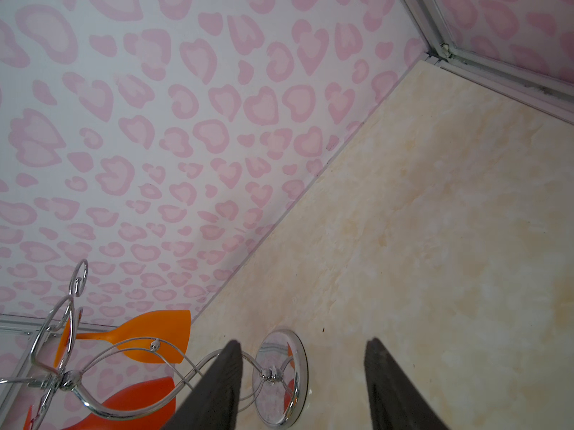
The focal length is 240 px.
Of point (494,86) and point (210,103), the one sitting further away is point (210,103).
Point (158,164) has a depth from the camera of 21 inches.
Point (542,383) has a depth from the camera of 8 inches.
